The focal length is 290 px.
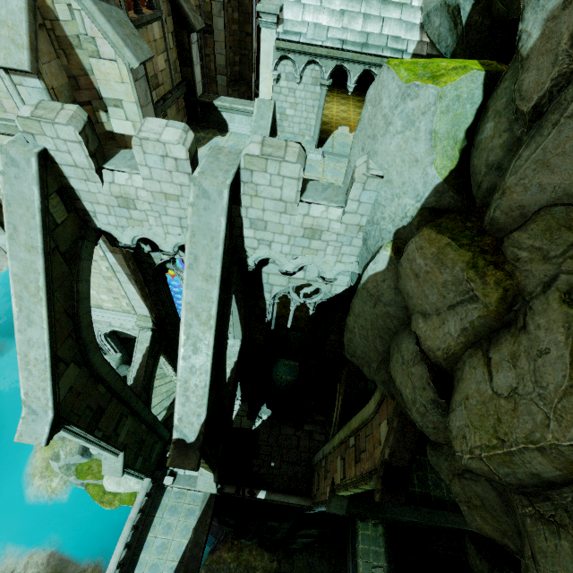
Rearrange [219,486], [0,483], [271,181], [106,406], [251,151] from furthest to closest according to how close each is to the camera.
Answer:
[0,483], [219,486], [106,406], [271,181], [251,151]

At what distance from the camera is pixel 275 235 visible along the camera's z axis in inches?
295

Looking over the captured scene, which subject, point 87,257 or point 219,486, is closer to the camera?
point 87,257

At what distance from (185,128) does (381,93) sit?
4.02 metres

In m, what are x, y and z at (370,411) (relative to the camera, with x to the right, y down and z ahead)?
(2.76, 4.12, 9.45)

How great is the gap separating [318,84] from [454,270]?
9.05 metres

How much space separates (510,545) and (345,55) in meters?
12.7

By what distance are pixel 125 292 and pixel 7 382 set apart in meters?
33.2

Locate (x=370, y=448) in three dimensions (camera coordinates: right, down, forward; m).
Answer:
(2.67, 5.15, 9.13)

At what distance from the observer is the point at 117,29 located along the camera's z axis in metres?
6.32

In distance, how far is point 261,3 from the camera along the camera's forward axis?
8672mm

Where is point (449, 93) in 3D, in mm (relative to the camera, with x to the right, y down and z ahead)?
(2640, -3117, 4629)

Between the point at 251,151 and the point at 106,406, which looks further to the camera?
the point at 106,406

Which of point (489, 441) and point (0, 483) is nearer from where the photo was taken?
point (489, 441)

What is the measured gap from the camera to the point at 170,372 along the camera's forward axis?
17953 millimetres

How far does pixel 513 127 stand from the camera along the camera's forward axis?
4.22 meters

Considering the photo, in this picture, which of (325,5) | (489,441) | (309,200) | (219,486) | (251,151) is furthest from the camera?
(219,486)

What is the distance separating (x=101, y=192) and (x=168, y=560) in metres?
17.9

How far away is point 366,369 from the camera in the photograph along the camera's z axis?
909 centimetres

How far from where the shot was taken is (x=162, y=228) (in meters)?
7.81

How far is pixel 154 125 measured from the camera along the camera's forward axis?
6.02 meters

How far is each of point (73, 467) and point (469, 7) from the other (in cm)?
3576

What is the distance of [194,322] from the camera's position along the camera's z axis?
23.1 ft
